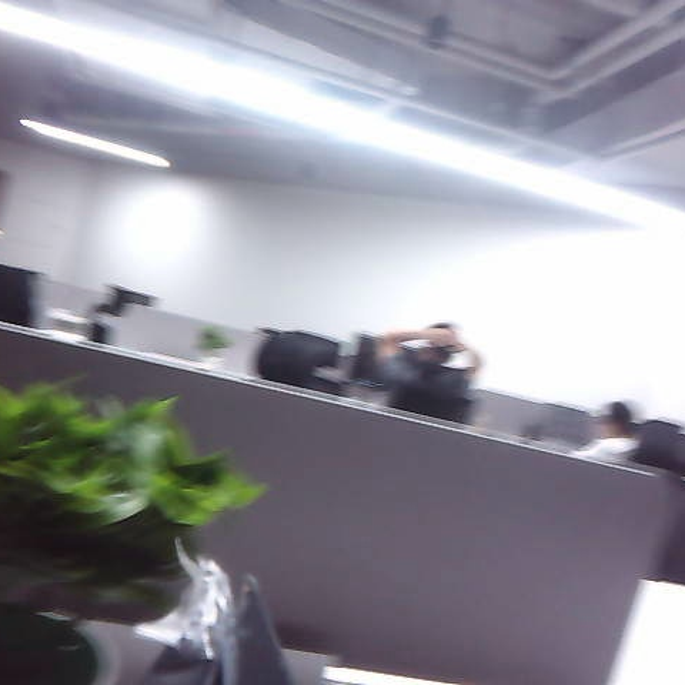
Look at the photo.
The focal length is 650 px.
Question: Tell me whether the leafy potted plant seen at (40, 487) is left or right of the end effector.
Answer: left

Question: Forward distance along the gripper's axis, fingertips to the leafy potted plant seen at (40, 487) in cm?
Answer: ~22.5cm

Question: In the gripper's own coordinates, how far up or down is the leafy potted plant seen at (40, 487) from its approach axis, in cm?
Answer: down: 17.7cm

